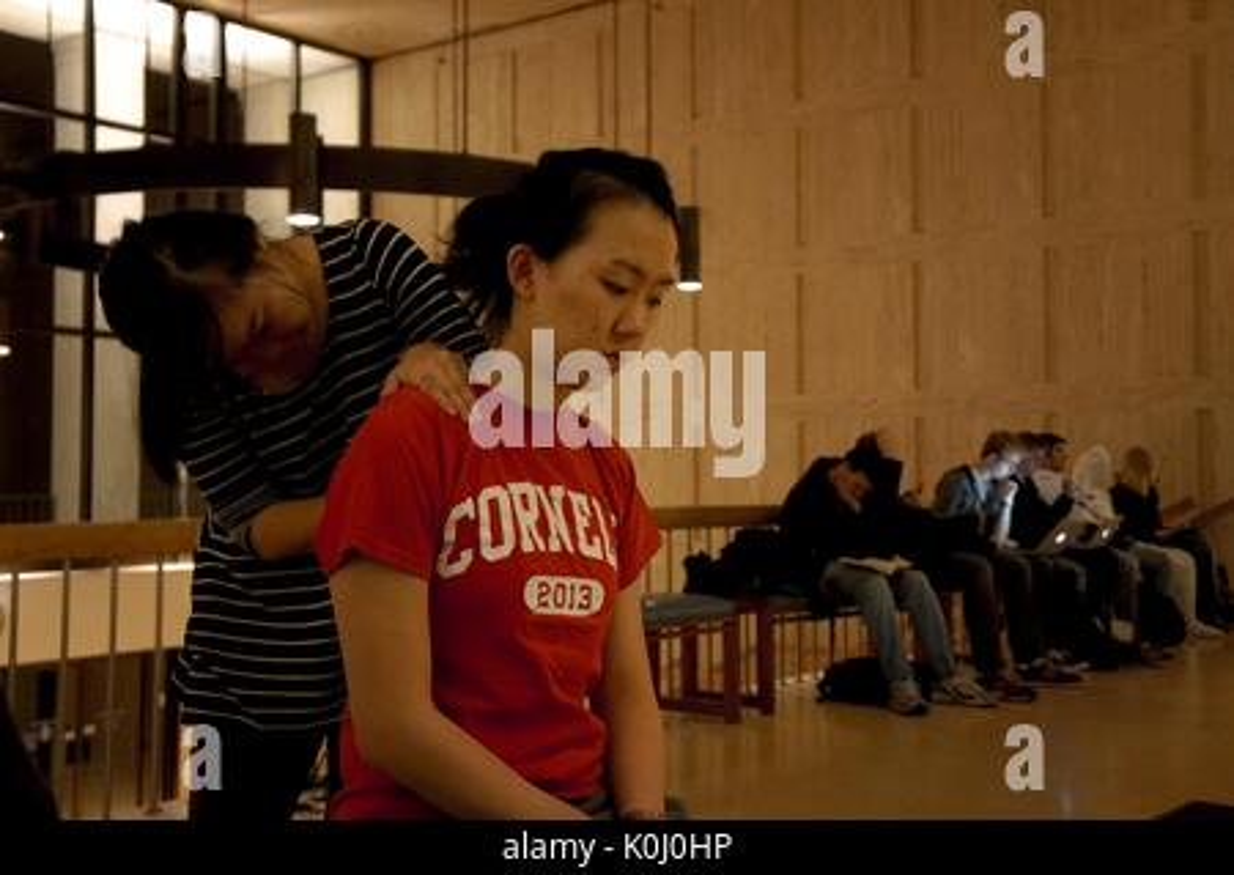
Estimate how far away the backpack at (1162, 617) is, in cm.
786.7
